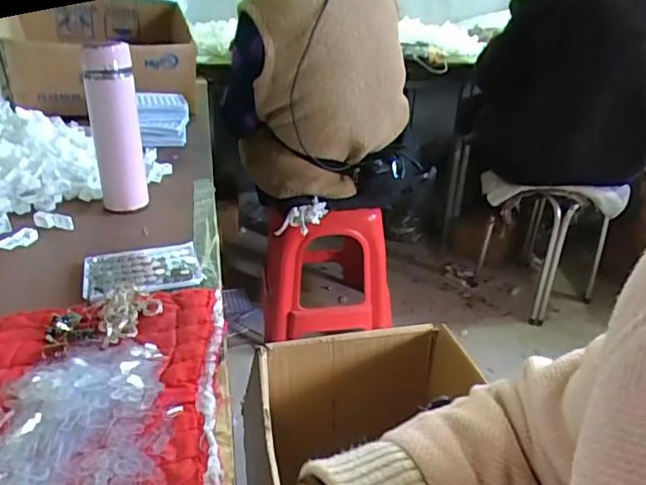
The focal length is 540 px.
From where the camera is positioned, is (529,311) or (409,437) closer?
(409,437)

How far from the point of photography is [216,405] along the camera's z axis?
461 millimetres

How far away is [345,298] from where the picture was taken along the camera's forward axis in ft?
6.385

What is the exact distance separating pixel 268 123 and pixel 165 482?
41.88 inches

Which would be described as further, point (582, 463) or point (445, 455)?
point (445, 455)

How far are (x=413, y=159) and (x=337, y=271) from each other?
0.760m

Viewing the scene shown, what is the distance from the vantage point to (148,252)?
2.231 feet

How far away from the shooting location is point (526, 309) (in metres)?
1.811

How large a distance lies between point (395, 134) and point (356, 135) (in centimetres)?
19.1

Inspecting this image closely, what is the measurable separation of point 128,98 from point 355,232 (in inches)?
33.62

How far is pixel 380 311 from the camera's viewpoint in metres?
1.766

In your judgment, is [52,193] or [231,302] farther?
[231,302]

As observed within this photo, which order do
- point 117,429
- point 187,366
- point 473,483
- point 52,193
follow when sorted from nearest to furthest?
point 473,483, point 117,429, point 187,366, point 52,193

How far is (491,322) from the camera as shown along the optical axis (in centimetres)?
179.8

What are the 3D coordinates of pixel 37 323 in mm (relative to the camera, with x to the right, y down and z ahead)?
(-288, 82, 543)

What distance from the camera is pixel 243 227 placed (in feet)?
7.542

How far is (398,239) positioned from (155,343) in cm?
178.7

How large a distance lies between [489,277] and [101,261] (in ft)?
5.348

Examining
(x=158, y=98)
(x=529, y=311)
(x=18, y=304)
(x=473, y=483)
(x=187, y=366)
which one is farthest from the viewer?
(x=529, y=311)

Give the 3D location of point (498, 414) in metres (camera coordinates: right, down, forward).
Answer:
(0.113, 0.111, 0.349)

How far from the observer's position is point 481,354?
1.648 meters

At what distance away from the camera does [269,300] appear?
5.437ft

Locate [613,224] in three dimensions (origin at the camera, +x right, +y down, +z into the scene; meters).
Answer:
(0.920, -0.057, 1.703)
